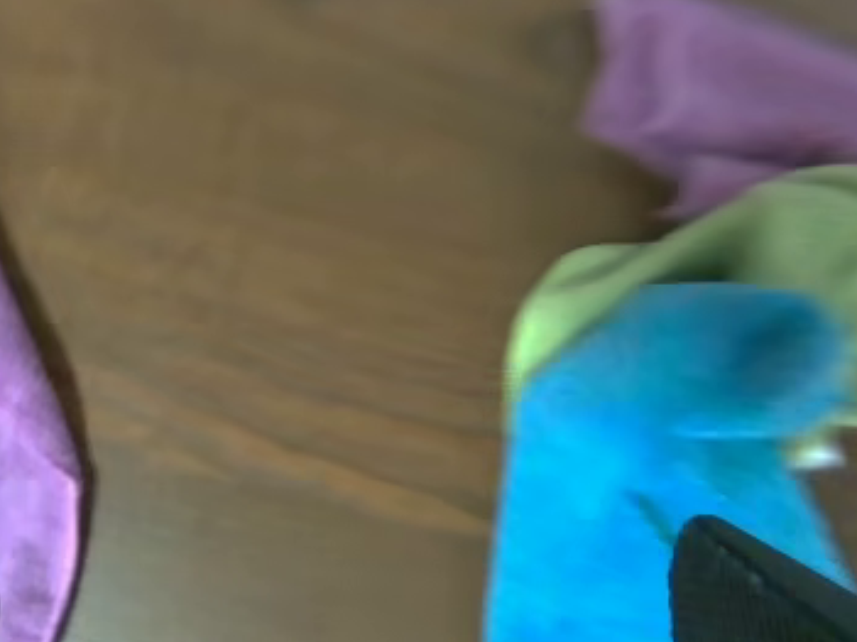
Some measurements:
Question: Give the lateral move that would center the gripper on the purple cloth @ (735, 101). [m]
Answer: I'd say 0.19 m right.

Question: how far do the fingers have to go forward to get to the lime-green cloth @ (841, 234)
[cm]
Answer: Something like 24 cm.

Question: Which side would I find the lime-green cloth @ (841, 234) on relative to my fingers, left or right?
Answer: I'd say right.

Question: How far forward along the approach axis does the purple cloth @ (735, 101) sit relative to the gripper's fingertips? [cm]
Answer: Around 30 cm to go.

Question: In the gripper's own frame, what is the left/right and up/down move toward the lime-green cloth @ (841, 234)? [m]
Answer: Move the gripper 0.22 m right and 0.04 m down.

